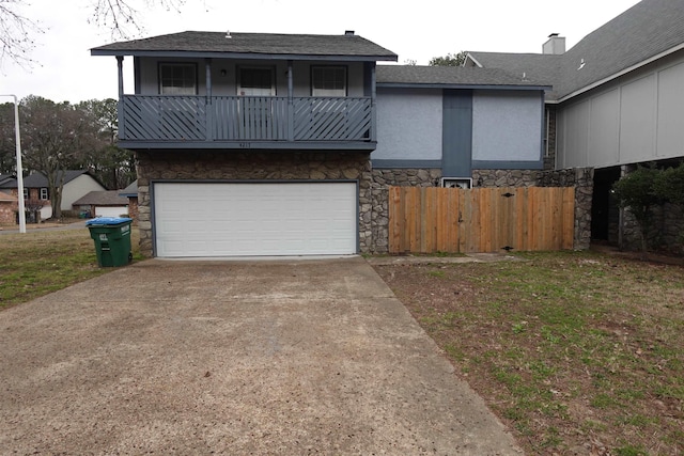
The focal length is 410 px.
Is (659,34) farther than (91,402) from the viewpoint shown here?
Yes

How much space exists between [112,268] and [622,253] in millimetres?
12813

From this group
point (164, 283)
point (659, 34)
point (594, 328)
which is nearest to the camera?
point (594, 328)

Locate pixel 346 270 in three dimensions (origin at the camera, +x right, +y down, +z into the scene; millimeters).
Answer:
(101, 901, 8664)

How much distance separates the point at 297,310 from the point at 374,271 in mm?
3084

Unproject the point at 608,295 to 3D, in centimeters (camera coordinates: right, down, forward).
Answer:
(414, 105, 639)

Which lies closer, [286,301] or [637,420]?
[637,420]

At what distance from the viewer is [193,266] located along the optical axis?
9375 millimetres

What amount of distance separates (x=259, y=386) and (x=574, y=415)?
238cm

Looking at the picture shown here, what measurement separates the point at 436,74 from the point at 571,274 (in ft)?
25.0

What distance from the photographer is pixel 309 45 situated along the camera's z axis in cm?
1076

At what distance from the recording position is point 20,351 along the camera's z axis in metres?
4.19

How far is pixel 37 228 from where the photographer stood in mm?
28812

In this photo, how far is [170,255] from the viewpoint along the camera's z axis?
34.4 ft

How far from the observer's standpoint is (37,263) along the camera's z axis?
9977 mm

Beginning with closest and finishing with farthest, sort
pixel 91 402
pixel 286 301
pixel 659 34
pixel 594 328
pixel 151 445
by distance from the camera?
pixel 151 445 < pixel 91 402 < pixel 594 328 < pixel 286 301 < pixel 659 34

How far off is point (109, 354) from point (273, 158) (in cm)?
706

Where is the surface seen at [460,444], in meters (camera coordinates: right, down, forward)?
(0.74, 1.37, 2.59)

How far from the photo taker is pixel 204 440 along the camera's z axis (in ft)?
8.61

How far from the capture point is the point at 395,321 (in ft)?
16.9

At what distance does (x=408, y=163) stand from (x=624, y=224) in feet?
21.2

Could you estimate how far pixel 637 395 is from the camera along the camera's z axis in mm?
3199

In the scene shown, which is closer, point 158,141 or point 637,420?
point 637,420
